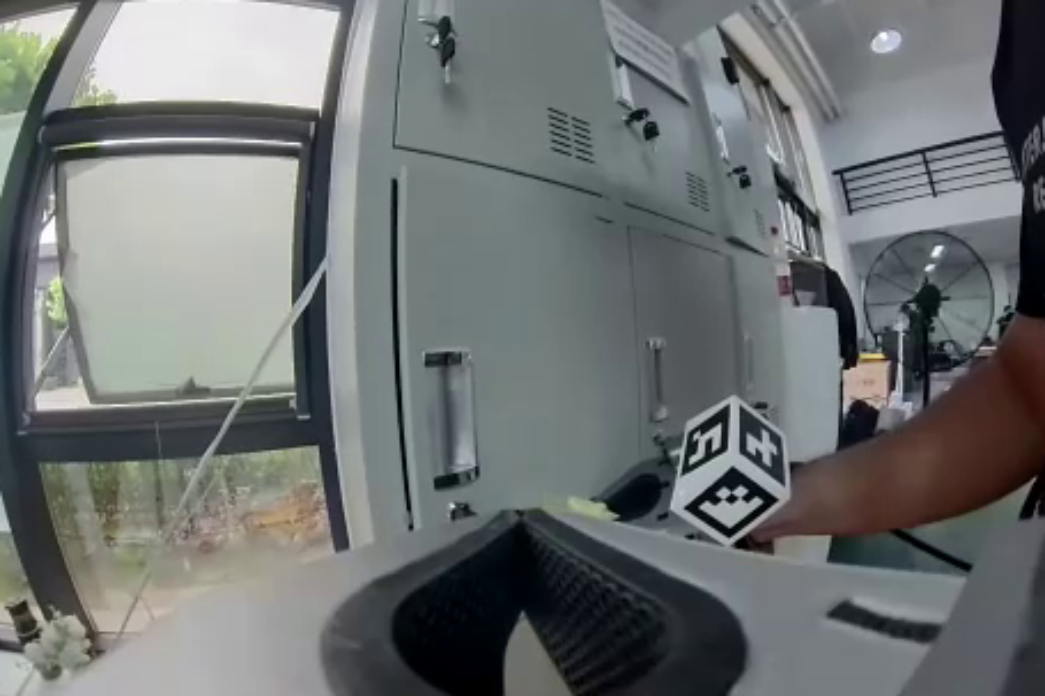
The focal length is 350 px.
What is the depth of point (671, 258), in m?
0.47
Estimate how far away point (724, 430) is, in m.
0.23
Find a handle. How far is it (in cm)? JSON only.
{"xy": [455, 366], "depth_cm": 27.4}
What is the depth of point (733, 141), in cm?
64.0
